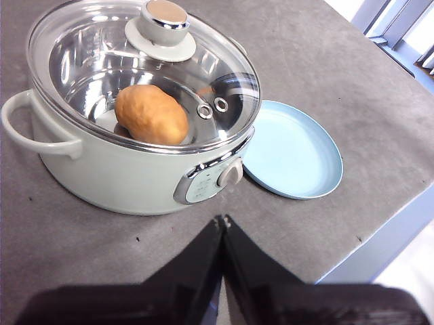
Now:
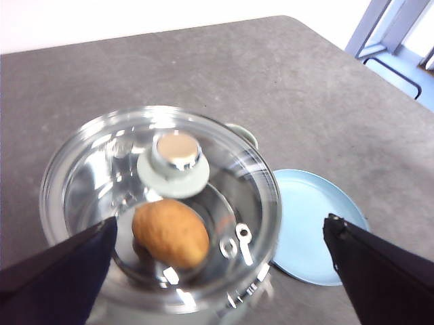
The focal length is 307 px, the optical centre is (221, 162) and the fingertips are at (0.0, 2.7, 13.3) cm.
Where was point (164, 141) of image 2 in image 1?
[154, 5]
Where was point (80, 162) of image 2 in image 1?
[73, 31]
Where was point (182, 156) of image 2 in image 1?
[171, 20]
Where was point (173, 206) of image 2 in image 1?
[156, 90]
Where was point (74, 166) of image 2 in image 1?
[66, 31]
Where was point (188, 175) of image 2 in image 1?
[173, 45]
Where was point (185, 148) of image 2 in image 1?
[174, 15]
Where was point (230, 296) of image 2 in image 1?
[202, 160]
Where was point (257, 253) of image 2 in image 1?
[234, 131]
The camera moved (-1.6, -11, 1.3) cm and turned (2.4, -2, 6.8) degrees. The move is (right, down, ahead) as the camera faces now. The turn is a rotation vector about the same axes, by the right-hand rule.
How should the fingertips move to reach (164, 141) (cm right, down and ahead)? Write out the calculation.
Same point in image 1: (154, 5)
Lens distortion: small
Corrected for the turn = (154, 5) rotated by (-2.4, 2, -6.8) degrees = (149, 30)
Parallax in y = 30 - 141 = -111 px
Pixels from centre = 30 - 162 = -132 px
Depth = (focal length * move down - pixels from centre * move ahead) / parallax = (307 * (-11) - (-132) * 1.3) / (-111) = (-3377 - (-171.6)) / (-111) = -3205.4 / (-111) = 28.9 cm
Right of the camera = (x - centre x) * depth / focal length = (164 - 221) * 28.9 / 307 = -5.4 cm
Down from the camera = (y - centre y) * depth / focal length = (141 - 162) * 28.9 / 307 = -2.0 cm
From the fingertips = (right, down, depth) - fingertips = (-5.4, -2.0, 28.9) - (0.0, 2.7, 13.3) = (-5.4, -4.7, 15.6) cm
Between the fingers? no
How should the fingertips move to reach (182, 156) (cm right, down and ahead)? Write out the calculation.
Same point in image 1: (171, 20)
Lens distortion: small
Corrected for the turn = (171, 20) rotated by (-2.4, 2, -6.8) degrees = (167, 42)
Parallax in y = 42 - 156 = -114 px
Pixels from centre = 42 - 162 = -120 px
Depth = (focal length * move down - pixels from centre * move ahead) / parallax = (307 * (-11) - (-120) * 1.3) / (-114) = (-3377 - (-156)) / (-114) = -3221 / (-114) = 28.3 cm
Right of the camera = (x - centre x) * depth / focal length = (182 - 221) * 28.3 / 307 = -3.6 cm
Down from the camera = (y - centre y) * depth / focal length = (156 - 162) * 28.3 / 307 = -0.6 cm
From the fingertips = (right, down, depth) - fingertips = (-3.6, -0.6, 28.3) - (0.0, 2.7, 13.3) = (-3.6, -3.3, 15.0) cm
Between the fingers? no
